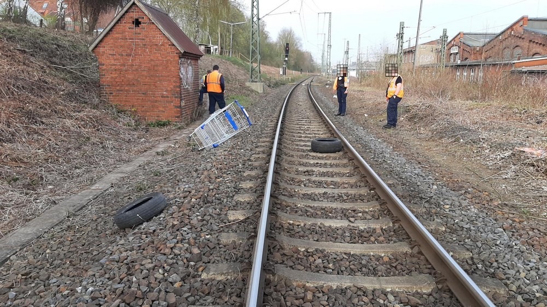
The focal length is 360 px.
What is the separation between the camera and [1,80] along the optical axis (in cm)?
762

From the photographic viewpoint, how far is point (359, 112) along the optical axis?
1559cm

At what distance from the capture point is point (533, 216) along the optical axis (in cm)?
448

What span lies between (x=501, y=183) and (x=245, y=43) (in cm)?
5671

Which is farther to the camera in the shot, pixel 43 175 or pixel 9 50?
pixel 9 50

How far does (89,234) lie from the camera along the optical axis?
4109 mm

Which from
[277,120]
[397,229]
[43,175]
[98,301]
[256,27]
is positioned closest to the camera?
[98,301]

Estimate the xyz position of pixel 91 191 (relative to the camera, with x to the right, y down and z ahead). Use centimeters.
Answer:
(-278, 58, 550)

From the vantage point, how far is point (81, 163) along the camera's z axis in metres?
6.75

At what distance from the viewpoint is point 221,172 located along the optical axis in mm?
5879

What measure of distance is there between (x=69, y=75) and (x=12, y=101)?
10.6ft

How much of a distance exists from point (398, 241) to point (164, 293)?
2.28 m

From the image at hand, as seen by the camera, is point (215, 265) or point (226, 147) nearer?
point (215, 265)

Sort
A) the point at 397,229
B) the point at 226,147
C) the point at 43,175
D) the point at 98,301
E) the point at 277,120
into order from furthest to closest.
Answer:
the point at 277,120, the point at 226,147, the point at 43,175, the point at 397,229, the point at 98,301

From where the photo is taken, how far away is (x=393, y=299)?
2.80m

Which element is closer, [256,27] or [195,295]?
[195,295]

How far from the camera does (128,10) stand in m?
10.0

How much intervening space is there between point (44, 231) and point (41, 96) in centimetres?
529

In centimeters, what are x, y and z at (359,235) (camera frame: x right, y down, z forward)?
(91, 87, 379)

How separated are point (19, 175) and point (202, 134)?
11.4 feet

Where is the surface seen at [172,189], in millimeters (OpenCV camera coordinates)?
(-1464, 520, 5223)

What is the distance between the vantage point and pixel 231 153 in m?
7.18

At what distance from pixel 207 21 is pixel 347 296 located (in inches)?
1417
